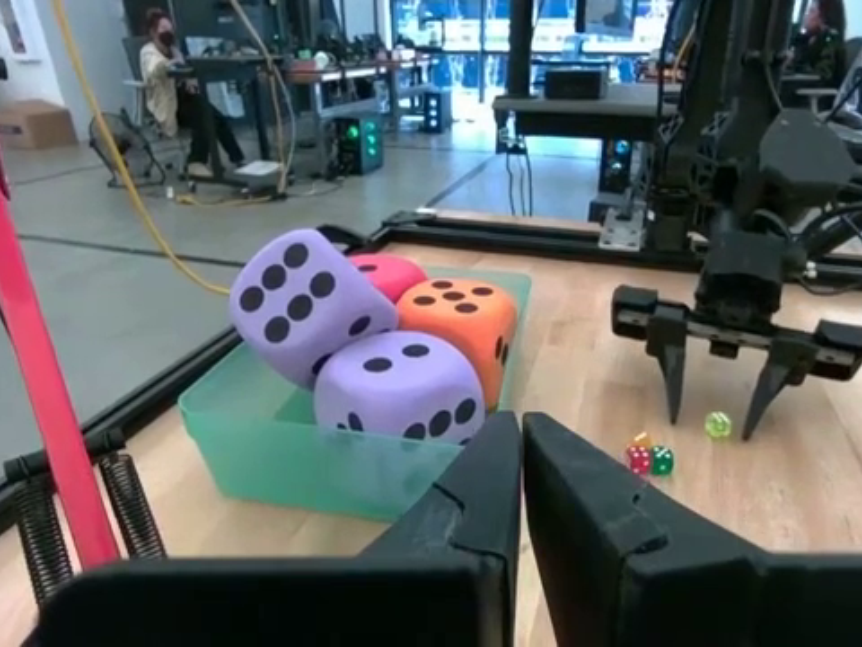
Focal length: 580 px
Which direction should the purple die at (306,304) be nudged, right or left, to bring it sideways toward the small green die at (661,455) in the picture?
right
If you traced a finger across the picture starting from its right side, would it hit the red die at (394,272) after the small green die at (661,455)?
yes
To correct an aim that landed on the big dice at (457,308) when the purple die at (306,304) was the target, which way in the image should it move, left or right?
left
